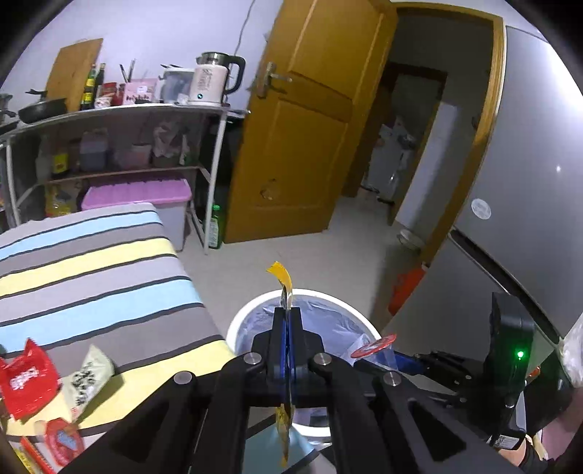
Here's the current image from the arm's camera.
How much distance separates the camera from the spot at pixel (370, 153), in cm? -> about 263.9 cm
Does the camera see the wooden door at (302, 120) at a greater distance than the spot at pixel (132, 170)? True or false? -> true
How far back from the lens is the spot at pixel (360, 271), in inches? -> about 56.1 in
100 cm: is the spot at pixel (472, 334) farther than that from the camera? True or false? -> false
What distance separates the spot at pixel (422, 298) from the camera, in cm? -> about 57.3 cm
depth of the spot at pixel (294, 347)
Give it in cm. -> about 8.6 cm
